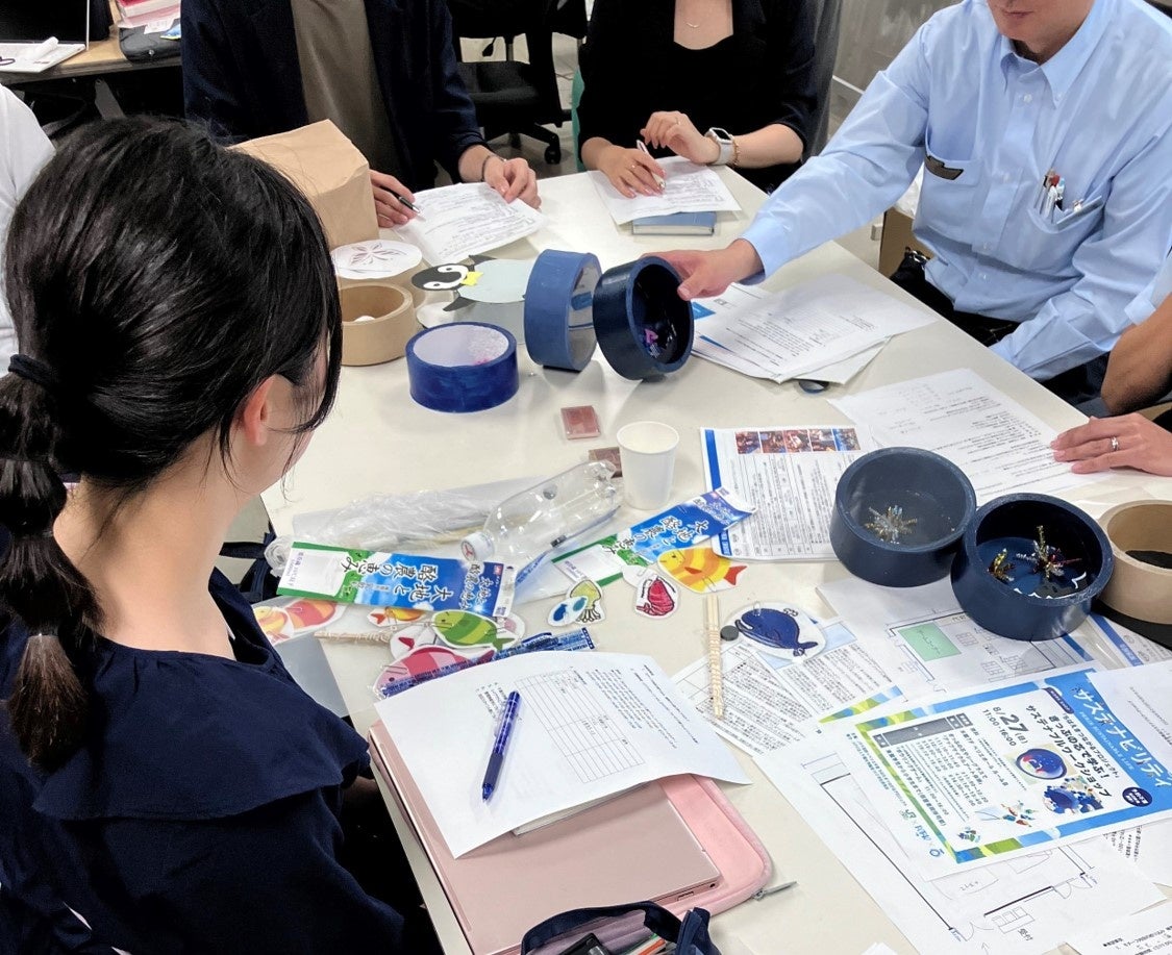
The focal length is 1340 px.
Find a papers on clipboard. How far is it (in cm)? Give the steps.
Pixel: (549, 739)
Endpoints: (401, 754), (703, 722)
Span in pixels = sqrt((703 - 401)**2 + (754 - 722)**2) = 304 px
Real span ~ 28.5 cm
Depth = focal length * real span / span in pixels = 1340 * 28.5 / 304 = 125.6 cm
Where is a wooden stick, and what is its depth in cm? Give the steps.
Pixel: (715, 656)
Endpoints: (713, 595), (718, 719)
Span in pixels = sqrt((718 - 713)**2 + (719 - 595)**2) = 124 px
Real span ~ 12.5 cm
Depth = focal length * real span / span in pixels = 1340 * 12.5 / 124 = 135.1 cm
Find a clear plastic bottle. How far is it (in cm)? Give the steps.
Pixel: (545, 517)
Endpoints: (468, 559), (613, 476)
Span in pixels = sqrt((613 - 468)**2 + (559 - 476)**2) = 167 px
Real span ~ 19.1 cm
Depth = focal length * real span / span in pixels = 1340 * 19.1 / 167 = 153.3 cm
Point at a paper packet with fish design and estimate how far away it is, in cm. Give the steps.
Pixel: (399, 580)
Endpoints: (287, 569), (514, 589)
Span in pixels = sqrt((514 - 287)**2 + (589 - 569)**2) = 228 px
Real span ~ 24.4 cm
Depth = focal length * real span / span in pixels = 1340 * 24.4 / 228 = 143.4 cm
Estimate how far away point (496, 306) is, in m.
1.82
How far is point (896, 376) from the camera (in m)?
1.74
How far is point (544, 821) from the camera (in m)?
1.20
